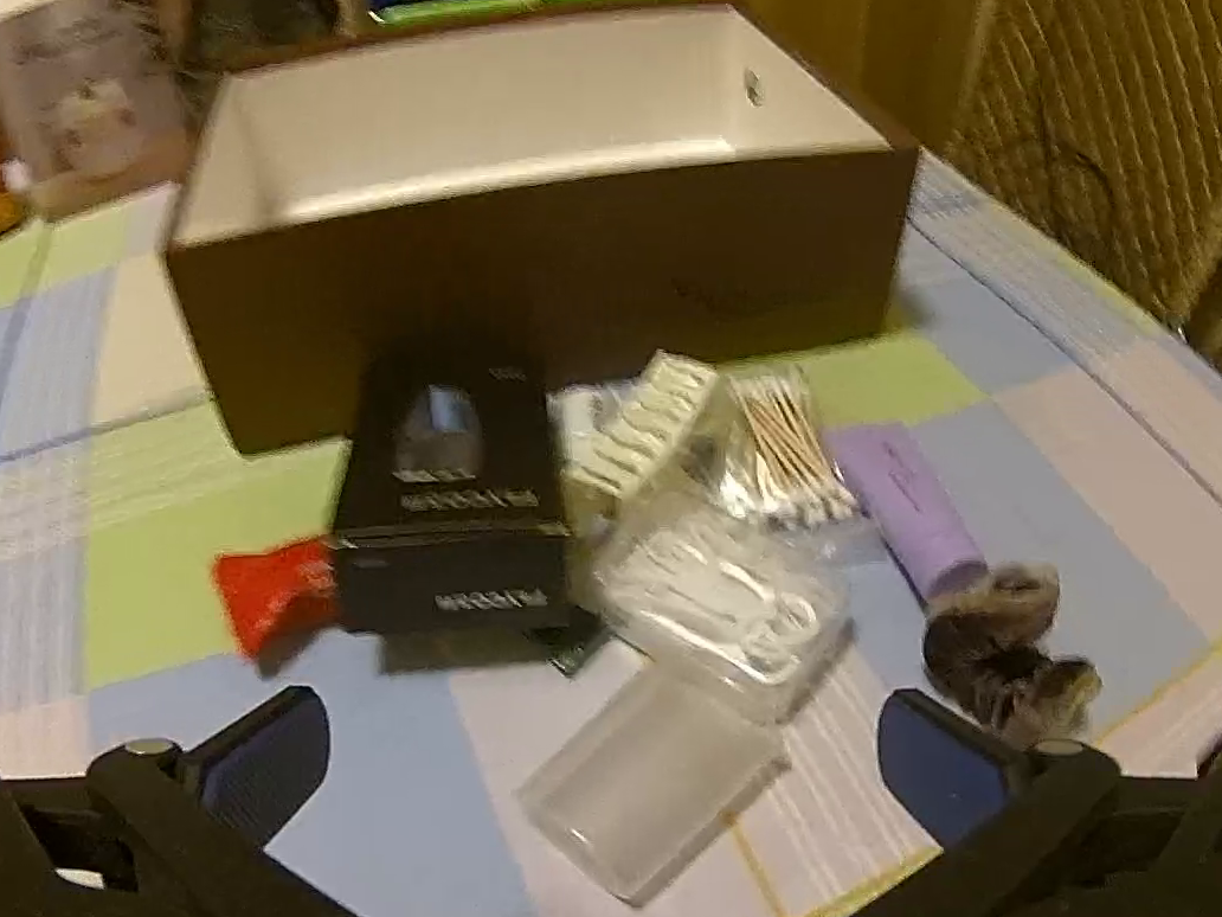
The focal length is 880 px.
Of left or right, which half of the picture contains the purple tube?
Right.
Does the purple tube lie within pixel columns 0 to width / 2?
No.
